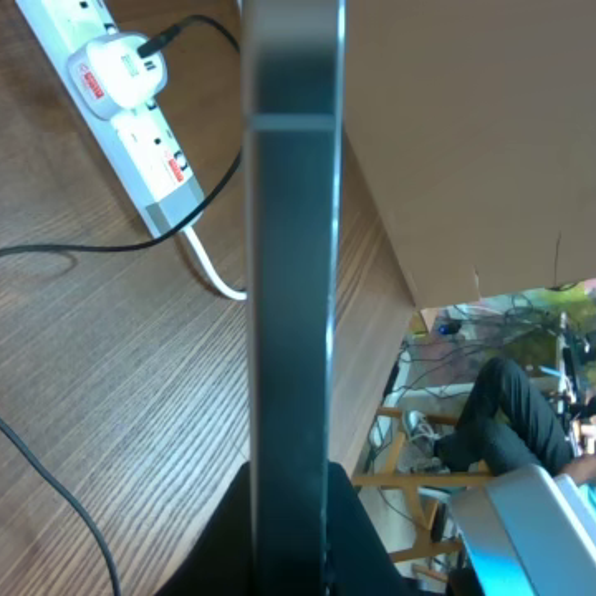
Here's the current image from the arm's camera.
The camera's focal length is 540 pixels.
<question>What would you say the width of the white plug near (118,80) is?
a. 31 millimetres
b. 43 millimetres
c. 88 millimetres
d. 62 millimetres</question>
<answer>d.</answer>
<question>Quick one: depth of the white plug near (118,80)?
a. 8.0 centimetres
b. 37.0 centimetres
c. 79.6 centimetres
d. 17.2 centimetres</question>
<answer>b.</answer>
